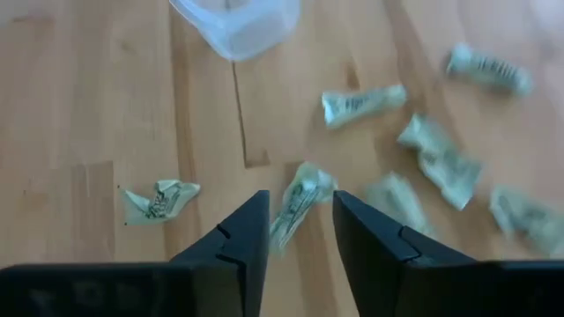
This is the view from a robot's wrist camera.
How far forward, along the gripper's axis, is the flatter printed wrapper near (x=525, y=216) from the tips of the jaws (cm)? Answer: 5.3 cm.
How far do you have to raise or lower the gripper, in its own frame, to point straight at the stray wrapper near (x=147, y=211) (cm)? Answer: 4.0 cm down.
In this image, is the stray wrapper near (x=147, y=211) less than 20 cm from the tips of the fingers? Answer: Yes.
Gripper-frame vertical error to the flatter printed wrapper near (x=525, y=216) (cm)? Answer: 3.8 cm down.
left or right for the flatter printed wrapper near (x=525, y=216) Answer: Right.
